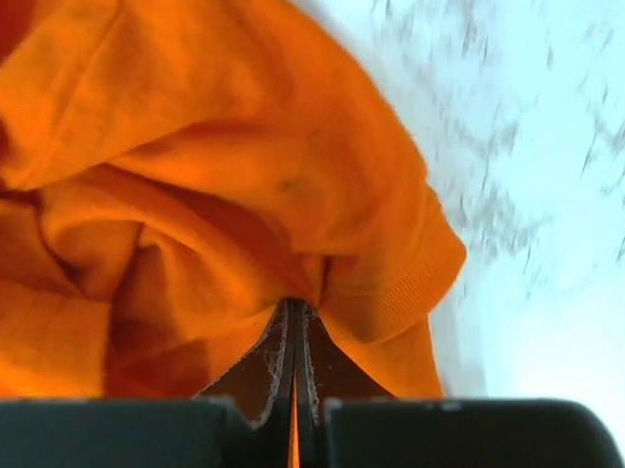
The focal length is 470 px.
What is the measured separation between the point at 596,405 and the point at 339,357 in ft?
0.430

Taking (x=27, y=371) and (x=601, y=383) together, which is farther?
(x=601, y=383)

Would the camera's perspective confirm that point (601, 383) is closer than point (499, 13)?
No

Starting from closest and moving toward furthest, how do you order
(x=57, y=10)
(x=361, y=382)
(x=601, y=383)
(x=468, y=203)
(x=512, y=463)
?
(x=512, y=463) → (x=361, y=382) → (x=57, y=10) → (x=468, y=203) → (x=601, y=383)

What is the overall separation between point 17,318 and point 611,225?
0.625 ft

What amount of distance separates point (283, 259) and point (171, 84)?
61 mm

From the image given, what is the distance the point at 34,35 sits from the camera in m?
0.128

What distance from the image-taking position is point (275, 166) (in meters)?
0.138

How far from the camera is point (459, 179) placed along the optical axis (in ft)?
0.488

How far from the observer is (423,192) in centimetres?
14.2

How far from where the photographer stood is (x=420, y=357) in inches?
6.05

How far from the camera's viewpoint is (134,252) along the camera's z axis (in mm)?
150

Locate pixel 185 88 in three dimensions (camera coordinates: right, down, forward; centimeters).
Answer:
(-3.6, -4.1, 13.2)

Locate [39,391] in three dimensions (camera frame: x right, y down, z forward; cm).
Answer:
(-8.1, 4.7, 13.5)

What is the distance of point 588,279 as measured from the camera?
0.160 meters

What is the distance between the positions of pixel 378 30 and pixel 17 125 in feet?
0.349

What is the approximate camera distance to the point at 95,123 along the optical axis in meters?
0.131

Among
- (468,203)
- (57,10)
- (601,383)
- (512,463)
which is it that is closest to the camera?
(512,463)

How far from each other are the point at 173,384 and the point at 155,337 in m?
0.017

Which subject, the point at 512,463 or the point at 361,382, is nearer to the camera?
the point at 512,463

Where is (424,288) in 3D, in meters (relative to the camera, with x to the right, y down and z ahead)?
(0.035, 0.017, 0.148)

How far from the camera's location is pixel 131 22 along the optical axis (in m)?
0.129
